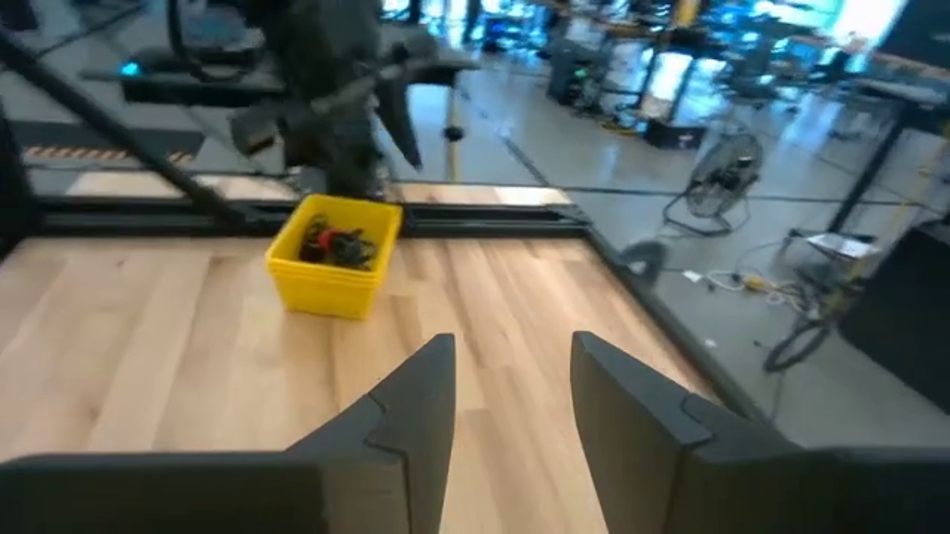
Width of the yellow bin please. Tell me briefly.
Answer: The yellow bin has a width of 12.0 centimetres.
